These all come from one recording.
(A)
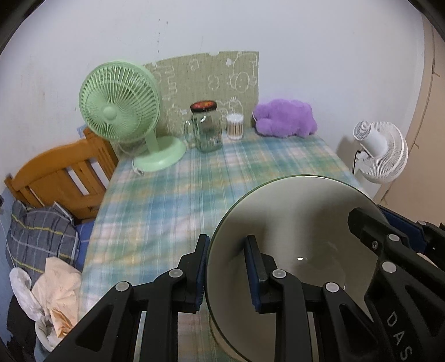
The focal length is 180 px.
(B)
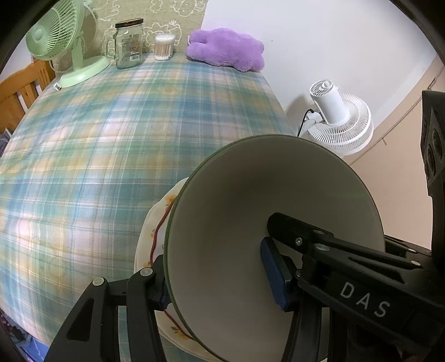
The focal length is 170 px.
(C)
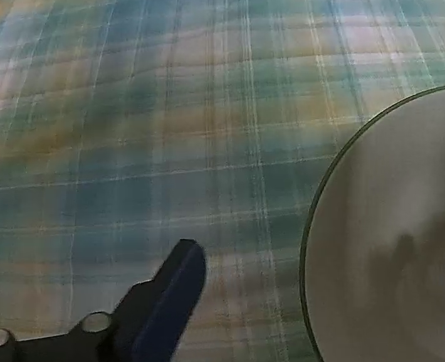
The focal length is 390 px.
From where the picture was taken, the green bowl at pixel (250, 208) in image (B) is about 112 mm away.
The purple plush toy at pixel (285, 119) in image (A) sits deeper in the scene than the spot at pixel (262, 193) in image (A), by 399 mm.
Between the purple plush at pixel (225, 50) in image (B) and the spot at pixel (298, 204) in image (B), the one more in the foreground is the spot at pixel (298, 204) in image (B).
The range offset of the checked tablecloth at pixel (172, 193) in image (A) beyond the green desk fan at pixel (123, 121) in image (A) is 78 mm.
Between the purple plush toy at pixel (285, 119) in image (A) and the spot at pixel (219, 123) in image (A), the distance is 213 mm.
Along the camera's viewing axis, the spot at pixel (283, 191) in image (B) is 114 mm out.
